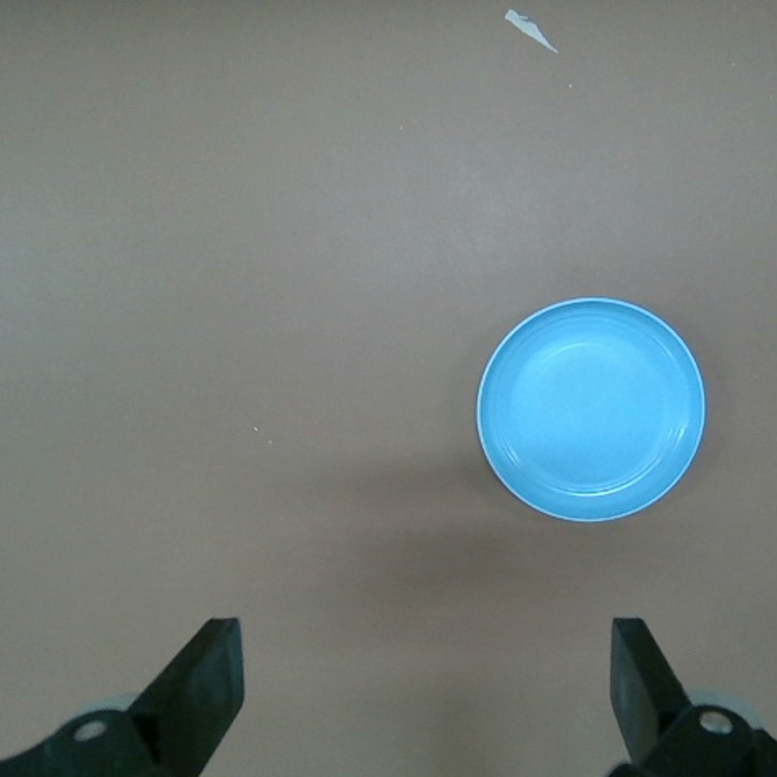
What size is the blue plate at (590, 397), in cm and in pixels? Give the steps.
Real size ≈ 19.6 cm
Opposite edges: (478, 409), (704, 409)
Size in pixels = 704 − 478 = 226 px
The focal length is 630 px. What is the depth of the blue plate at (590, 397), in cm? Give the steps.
Distance = focal length × real size / size in pixels = 630 × 19.6 / 226 = 54.6 cm
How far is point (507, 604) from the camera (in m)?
0.59
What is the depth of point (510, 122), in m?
0.54
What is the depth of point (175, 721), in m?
0.12
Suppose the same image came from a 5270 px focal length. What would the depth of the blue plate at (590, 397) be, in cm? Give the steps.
Distance = focal length × real size / size in pixels = 5270 × 19.6 / 226 = 457.0 cm
